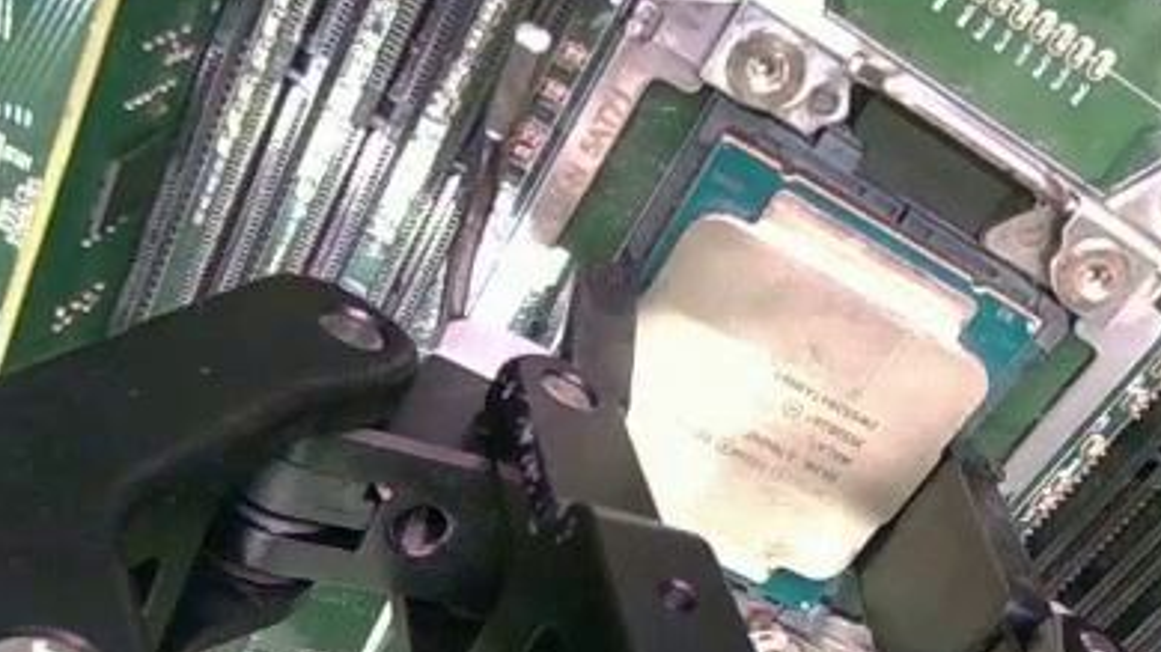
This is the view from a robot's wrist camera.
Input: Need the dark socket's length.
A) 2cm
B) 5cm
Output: A)
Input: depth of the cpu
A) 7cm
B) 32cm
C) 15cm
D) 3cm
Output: C)
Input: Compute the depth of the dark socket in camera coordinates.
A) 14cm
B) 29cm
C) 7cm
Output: A)
